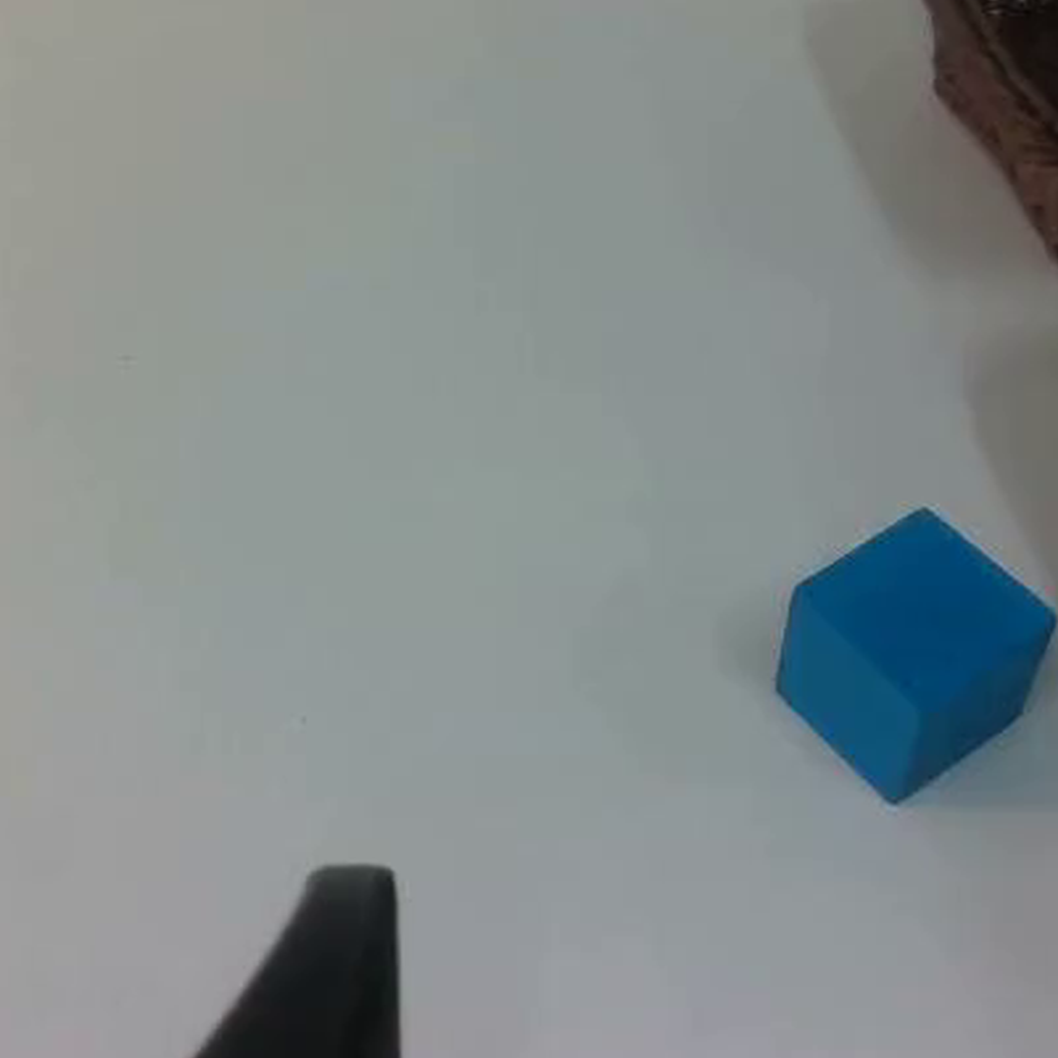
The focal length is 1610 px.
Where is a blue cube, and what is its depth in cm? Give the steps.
Position in the image: (916, 645)
Opposite edges: (823, 736), (992, 566)
Apparent size = √((992 − 823)² + (736 − 566)²) = 240 px
Physical size ≈ 6.6 cm
Distance = focal length × physical size / apparent size = 1610 × 6.6 / 240 = 44.3 cm
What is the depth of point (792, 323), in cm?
56.9
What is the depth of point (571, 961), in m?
0.419
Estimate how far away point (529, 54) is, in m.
0.683
